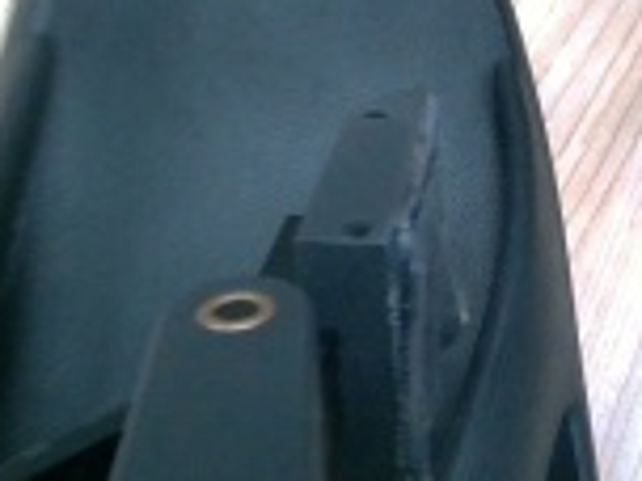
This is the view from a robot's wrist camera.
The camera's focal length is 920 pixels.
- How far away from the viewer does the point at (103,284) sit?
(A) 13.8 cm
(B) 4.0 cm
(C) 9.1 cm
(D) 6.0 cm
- (A)
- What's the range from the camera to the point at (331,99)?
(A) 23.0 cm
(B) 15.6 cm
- (B)
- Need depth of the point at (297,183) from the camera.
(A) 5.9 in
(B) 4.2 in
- (A)
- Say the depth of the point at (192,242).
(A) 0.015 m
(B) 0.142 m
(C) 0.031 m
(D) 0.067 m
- (B)
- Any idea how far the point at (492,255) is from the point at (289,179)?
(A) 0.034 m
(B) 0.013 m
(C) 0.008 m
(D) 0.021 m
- (A)
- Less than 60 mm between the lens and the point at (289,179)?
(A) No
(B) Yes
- (A)
